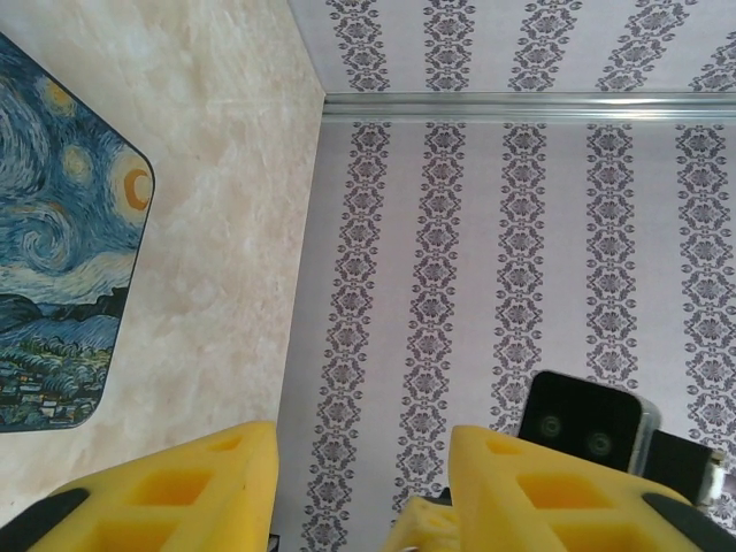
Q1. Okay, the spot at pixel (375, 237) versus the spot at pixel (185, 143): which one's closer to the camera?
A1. The spot at pixel (185, 143)

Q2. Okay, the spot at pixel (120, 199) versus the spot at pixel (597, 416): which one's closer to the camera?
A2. The spot at pixel (597, 416)

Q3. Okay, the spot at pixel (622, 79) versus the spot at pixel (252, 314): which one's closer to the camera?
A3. The spot at pixel (252, 314)

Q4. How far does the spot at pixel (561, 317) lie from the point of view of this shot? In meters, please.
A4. 0.691 m

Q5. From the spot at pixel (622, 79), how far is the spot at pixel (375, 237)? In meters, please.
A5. 0.459 m

